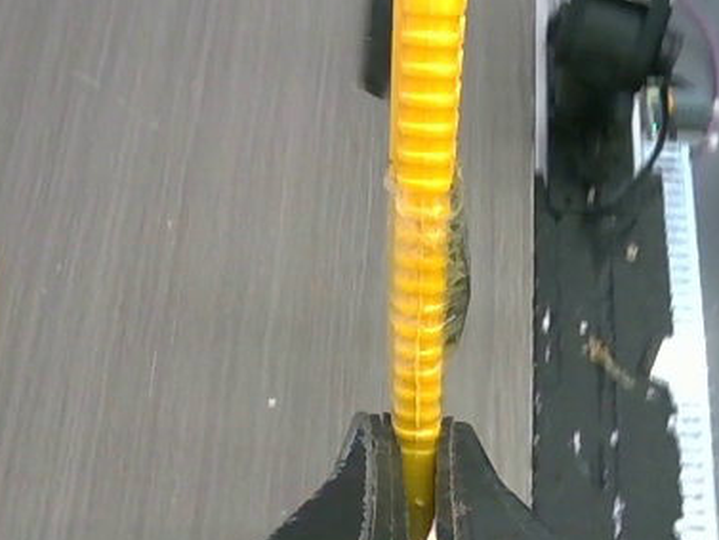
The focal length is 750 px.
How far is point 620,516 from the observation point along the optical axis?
492mm

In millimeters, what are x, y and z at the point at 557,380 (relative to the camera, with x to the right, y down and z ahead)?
(147, 82, 538)

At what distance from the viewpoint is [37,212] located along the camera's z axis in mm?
638

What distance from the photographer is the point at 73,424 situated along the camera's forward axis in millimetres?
560

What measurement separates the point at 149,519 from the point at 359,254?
24.8cm

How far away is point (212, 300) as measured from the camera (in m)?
0.591

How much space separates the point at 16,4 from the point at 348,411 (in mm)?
495

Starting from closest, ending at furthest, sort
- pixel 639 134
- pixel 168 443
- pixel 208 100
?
pixel 168 443 < pixel 639 134 < pixel 208 100

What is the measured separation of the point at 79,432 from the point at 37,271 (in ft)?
0.454

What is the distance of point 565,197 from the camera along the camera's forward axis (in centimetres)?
59.5

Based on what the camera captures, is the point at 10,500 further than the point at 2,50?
No

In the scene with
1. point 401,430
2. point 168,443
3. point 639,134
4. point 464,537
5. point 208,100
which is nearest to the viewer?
point 464,537

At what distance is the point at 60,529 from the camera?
0.528 metres

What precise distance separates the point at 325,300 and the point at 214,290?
0.284 ft

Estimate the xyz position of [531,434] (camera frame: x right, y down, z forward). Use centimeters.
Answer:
(12.4, 11.8, 52.4)

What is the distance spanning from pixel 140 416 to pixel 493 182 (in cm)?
32.8

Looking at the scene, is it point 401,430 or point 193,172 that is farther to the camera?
point 193,172

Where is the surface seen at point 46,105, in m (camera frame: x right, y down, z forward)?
(-0.266, -0.139, 0.683)

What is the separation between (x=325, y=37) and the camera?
690mm

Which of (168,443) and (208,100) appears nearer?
(168,443)

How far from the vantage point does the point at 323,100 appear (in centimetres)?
66.1

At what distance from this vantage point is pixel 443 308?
0.118 m

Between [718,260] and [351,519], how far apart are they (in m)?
0.555
